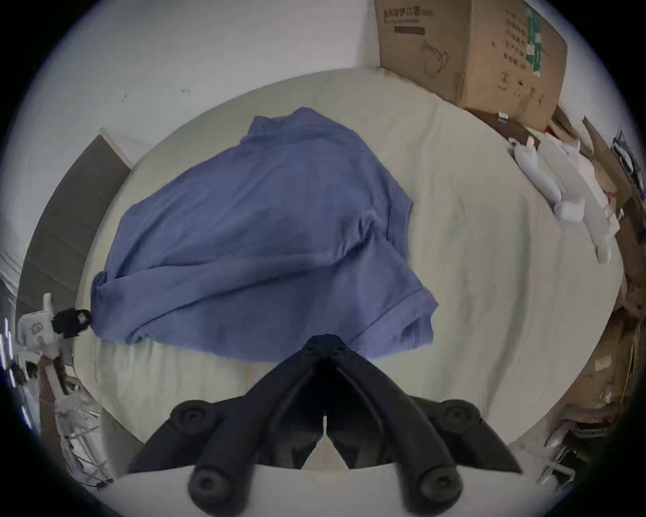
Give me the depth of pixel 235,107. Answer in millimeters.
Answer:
500
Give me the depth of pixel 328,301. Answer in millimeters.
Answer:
165
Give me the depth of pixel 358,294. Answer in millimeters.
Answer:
161
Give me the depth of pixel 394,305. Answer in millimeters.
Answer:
149
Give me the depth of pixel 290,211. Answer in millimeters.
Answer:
219
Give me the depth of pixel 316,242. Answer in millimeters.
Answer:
191
